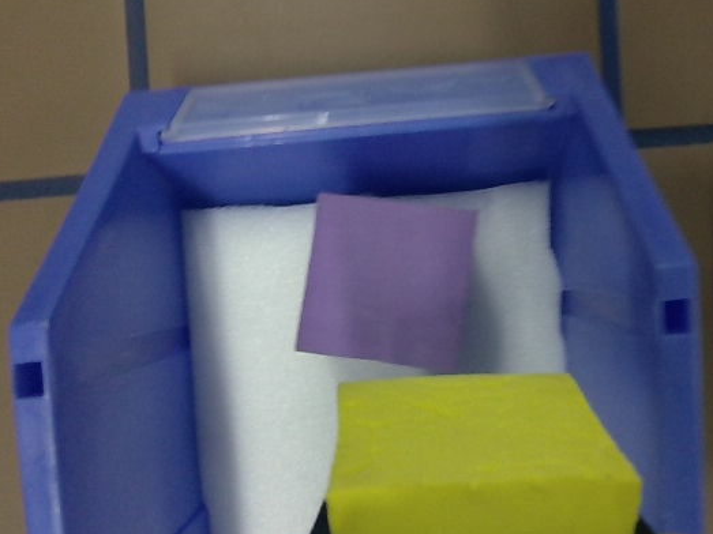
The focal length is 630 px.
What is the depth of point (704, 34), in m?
0.321
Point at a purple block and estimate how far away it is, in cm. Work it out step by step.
Location: (391, 260)
Endpoints: (310, 270), (467, 293)
Span in the image = sqrt((467 - 310)^2 + (293 - 270)^2) = 159 px
Real span: about 5.7 cm
Depth = focal length * real span / span in the image = 630 * 5.7 / 159 = 22.6 cm
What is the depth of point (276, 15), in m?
0.319
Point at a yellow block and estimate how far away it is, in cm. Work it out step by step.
Location: (483, 487)
Endpoints: (330, 488), (640, 488)
Span in the image = 640 - 330 = 310 px
Real span: about 5.7 cm
Depth = focal length * real span / span in the image = 630 * 5.7 / 310 = 11.6 cm
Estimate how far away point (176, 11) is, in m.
0.319
